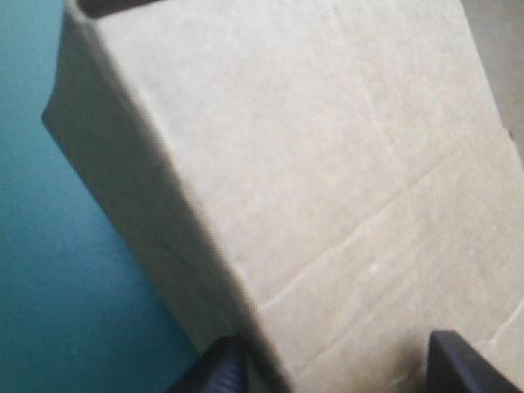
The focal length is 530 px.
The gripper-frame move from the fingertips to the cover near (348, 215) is 0.2 centimetres right, 3.3 centimetres up and 1.1 centimetres forward.
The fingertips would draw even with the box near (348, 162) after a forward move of 1.6 centimetres.
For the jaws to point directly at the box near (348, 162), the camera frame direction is up.
